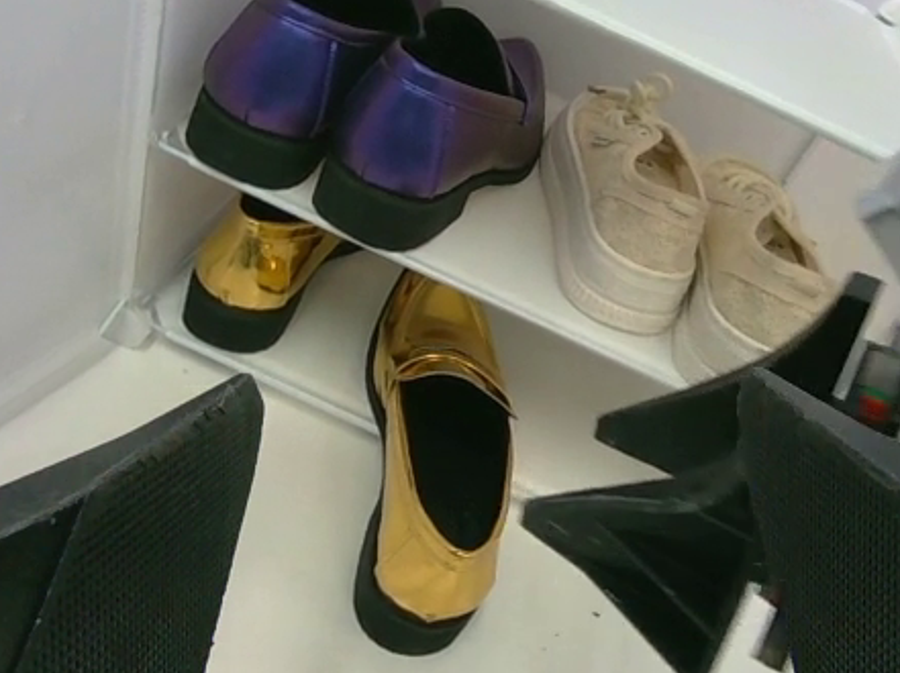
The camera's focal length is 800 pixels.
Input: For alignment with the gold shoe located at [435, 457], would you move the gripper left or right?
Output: left
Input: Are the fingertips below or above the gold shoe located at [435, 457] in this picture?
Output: above
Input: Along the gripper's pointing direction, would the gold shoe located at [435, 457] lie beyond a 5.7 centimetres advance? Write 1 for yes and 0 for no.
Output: 1
